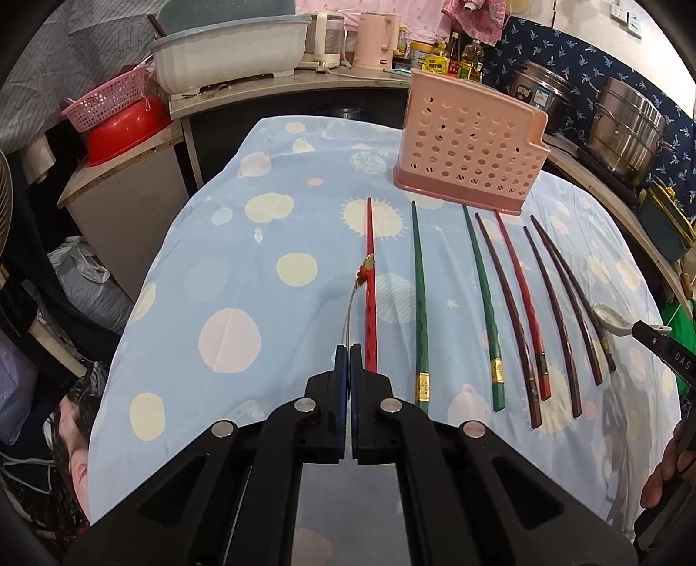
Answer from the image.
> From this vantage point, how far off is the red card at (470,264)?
I can't answer that: there isn't a red card in the photo.
> Between the spot at (462,264) and the spot at (202,252), what's the distance?
My estimate is 0.244 meters.
> Give a pixel on any chopsticks, and its distance along the optical axis in m.
(420,305), 0.207 meters
